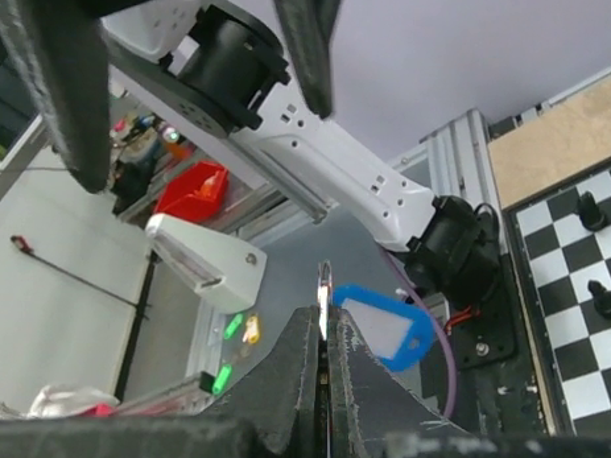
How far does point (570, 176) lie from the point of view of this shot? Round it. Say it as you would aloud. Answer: Sixty-three centimetres
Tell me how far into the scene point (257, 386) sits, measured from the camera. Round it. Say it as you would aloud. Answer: Nine centimetres
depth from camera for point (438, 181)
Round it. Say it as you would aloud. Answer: Eighty-one centimetres
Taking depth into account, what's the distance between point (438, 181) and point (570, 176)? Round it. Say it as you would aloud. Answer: Twenty-one centimetres
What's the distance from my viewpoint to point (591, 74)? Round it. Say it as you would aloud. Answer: Seventy-six centimetres
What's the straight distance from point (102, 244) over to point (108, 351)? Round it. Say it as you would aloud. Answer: Fifty-nine centimetres
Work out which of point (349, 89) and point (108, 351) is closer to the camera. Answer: Point (349, 89)
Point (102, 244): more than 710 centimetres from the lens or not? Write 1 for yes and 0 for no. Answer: 0
